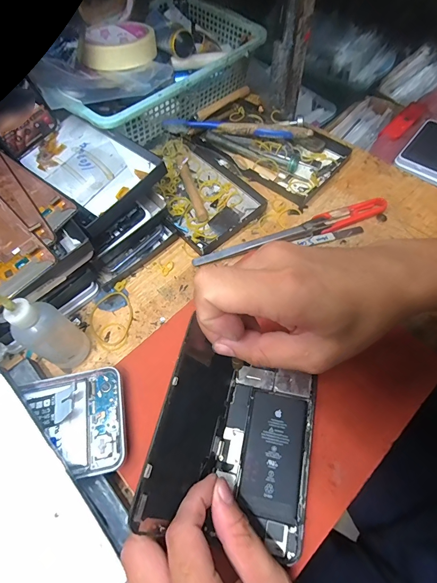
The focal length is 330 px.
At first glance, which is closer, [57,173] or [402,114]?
[57,173]

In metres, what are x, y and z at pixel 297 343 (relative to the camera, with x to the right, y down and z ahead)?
(0.048, 0.031, 0.196)

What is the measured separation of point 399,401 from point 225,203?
0.854ft

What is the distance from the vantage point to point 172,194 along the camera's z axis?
0.387 metres

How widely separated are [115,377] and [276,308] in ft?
0.543

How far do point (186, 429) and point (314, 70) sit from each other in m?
0.710

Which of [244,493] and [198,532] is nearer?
[198,532]

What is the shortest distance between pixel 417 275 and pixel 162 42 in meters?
0.414

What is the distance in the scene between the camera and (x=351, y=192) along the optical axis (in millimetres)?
386

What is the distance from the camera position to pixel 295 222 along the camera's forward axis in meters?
0.368

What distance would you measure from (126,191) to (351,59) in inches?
23.51

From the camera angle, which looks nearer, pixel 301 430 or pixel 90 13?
pixel 301 430

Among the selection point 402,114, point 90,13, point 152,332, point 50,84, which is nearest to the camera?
point 152,332

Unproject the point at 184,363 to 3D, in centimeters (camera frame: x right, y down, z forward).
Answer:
(-2.4, 5.1, 23.1)

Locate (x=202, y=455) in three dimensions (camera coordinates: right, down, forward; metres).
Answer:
(-0.012, 0.119, 0.238)

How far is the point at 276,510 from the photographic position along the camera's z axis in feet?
0.757

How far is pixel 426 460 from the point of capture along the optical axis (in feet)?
1.313

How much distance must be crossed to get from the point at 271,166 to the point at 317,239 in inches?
4.29

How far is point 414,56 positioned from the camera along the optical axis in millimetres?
646

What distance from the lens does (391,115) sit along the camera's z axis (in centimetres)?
57.2

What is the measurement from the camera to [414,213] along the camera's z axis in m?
0.366

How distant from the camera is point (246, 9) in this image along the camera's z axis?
0.709 meters

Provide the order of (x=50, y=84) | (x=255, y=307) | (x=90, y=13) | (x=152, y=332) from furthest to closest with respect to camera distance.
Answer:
(x=90, y=13) > (x=50, y=84) > (x=152, y=332) > (x=255, y=307)
